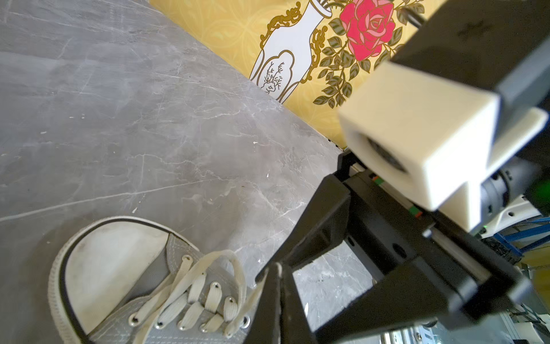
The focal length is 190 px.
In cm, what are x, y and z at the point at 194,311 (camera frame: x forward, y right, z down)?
(14.3, -6.1, 10.1)

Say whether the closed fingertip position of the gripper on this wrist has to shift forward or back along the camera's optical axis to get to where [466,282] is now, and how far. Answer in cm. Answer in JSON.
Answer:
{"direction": "back", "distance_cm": 1.7}

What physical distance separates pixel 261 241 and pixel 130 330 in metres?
0.15

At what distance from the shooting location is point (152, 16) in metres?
0.40

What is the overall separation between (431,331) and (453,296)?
40.1 cm

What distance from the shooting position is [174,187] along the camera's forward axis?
23.3 cm

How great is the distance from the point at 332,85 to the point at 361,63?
0.274 ft

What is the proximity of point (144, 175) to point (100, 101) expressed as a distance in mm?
112

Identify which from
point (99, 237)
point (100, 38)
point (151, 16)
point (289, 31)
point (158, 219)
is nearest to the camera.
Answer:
point (99, 237)

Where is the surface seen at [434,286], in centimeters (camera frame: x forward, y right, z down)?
(8.0, 6.6, 4.7)

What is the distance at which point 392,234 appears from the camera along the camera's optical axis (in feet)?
0.34

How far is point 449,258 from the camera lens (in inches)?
3.35

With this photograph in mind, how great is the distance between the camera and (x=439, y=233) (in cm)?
9.4

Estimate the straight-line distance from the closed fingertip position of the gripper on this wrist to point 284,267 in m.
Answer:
0.009

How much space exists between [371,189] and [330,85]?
1.569 ft

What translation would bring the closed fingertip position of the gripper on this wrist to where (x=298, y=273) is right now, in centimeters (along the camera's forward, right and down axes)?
(16.8, 3.0, 8.6)

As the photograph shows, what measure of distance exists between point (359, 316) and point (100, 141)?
0.28 m

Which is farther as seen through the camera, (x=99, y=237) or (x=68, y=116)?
(x=68, y=116)

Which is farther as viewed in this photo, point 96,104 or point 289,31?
point 289,31

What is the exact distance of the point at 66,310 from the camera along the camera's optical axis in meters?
0.12

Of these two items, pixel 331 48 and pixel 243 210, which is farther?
pixel 331 48

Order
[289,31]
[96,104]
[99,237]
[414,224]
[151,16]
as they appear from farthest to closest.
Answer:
1. [289,31]
2. [151,16]
3. [96,104]
4. [99,237]
5. [414,224]

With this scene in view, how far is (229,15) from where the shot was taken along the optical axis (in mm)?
472

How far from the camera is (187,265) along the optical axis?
6.23 inches

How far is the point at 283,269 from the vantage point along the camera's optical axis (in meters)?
0.09

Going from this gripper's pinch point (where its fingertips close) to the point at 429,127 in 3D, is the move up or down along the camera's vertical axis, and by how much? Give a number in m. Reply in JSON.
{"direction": "up", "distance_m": 0.059}

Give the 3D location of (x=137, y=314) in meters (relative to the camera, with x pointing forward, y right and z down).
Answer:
(0.133, -0.096, 0.096)
